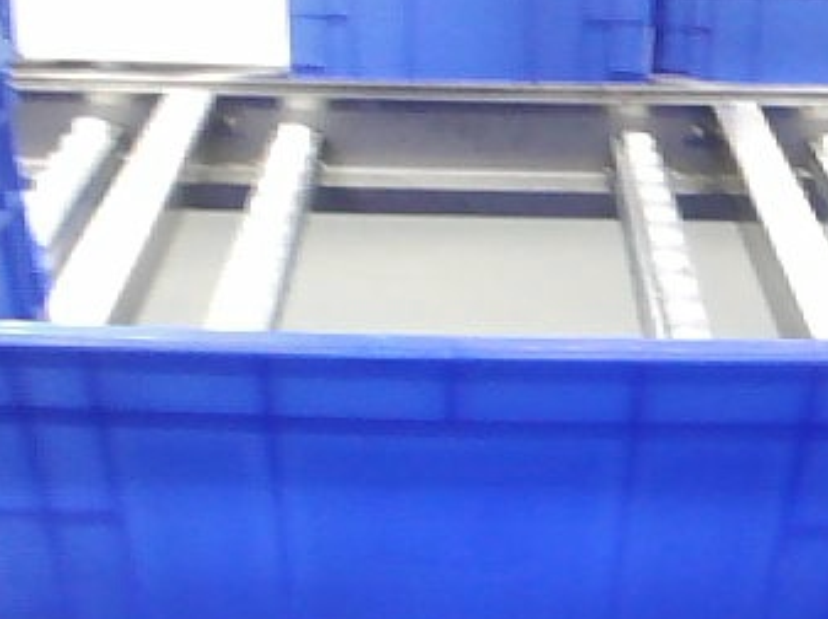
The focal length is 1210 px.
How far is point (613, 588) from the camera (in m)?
0.504
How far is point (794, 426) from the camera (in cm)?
45.8
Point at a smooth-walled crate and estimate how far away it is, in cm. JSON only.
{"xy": [755, 25], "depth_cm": 176.1}
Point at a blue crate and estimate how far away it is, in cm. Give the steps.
Position in the image: (379, 8)
Edges: (289, 7), (651, 14)
Apparent span = sqrt((651 - 289)^2 + (14 - 7)^2) = 362 px
Physical span: about 42.6 cm
Distance from the camera = focal length * physical span / apparent span = 1210 * 42.6 / 362 = 142.4 cm
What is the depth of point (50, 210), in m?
0.923
